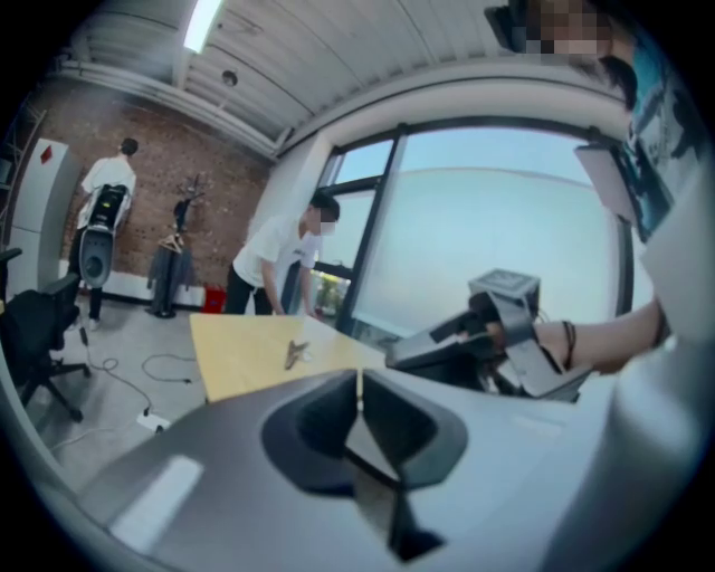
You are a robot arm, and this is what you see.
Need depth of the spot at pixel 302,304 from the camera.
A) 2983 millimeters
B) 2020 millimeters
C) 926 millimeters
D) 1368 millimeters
B
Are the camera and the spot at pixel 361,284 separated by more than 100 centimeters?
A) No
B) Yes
B
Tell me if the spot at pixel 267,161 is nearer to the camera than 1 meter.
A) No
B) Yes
A
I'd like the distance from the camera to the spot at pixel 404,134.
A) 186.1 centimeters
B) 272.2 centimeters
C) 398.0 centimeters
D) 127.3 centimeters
D
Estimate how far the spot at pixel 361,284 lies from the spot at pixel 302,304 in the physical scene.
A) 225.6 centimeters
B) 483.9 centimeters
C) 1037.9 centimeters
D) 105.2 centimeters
D
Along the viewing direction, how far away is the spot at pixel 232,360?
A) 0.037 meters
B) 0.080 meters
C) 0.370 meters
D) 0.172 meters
C
